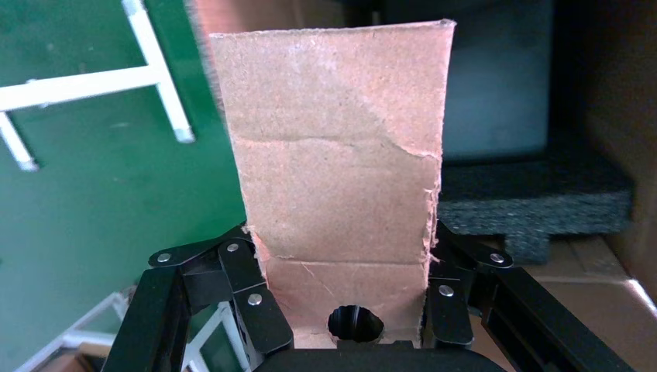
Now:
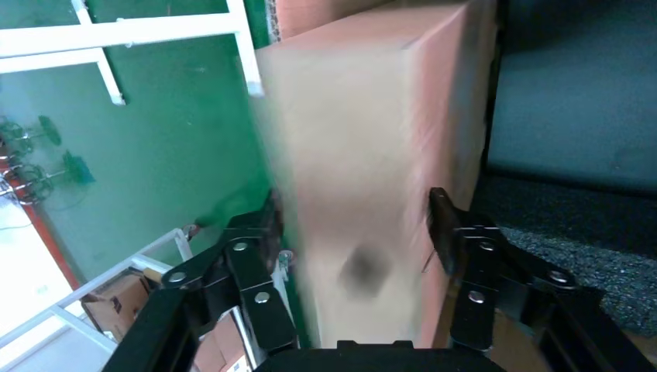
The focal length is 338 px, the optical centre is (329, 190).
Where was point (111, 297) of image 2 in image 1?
out of view
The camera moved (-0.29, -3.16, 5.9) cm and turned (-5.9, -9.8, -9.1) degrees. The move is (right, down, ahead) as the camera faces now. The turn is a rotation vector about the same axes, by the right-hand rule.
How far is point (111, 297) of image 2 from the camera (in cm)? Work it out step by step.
Match in image 1: out of view, so can't triangulate
Estimated depth ≈ 173.1 cm
